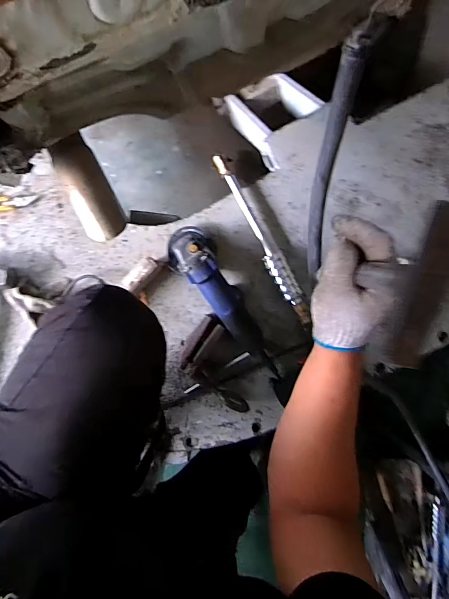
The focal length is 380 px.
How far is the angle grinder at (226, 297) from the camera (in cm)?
76.8
